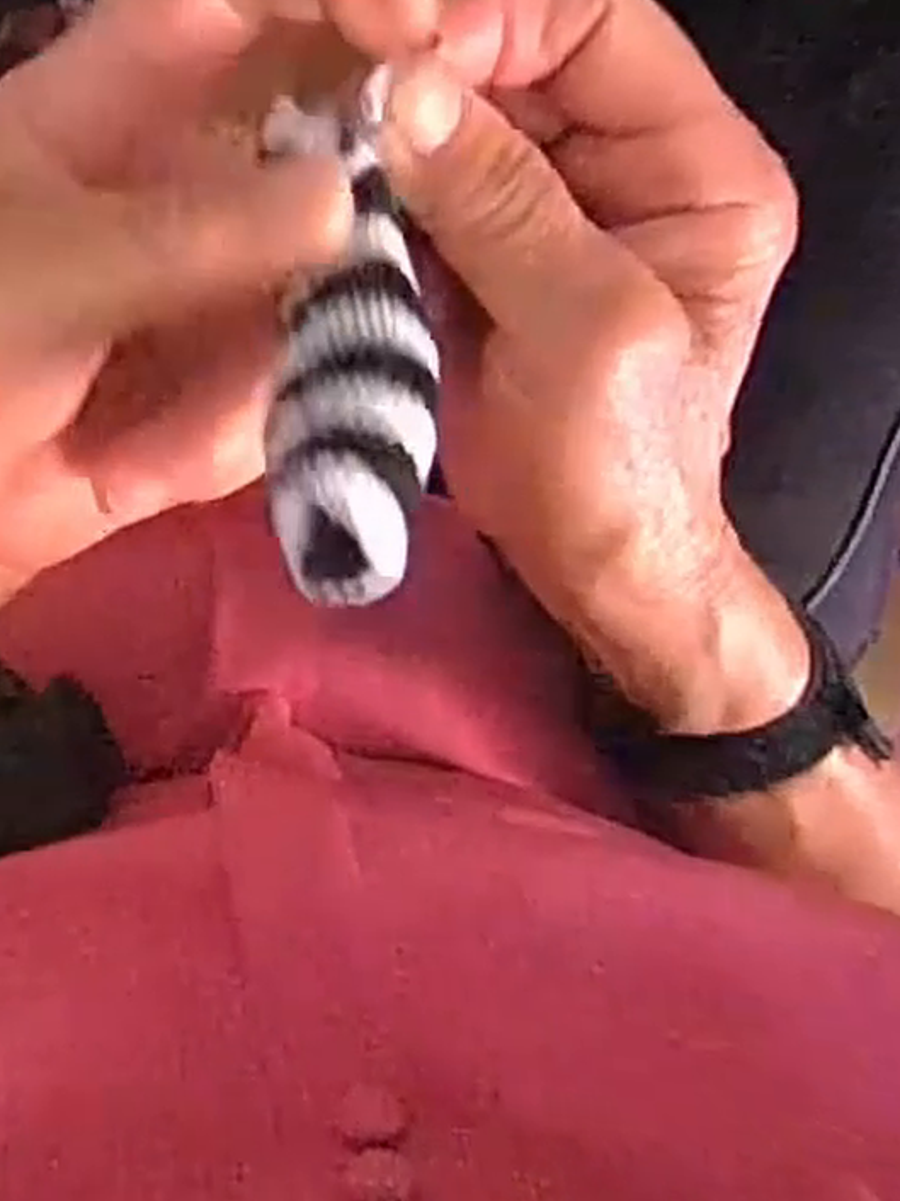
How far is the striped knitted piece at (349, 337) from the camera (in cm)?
19.9
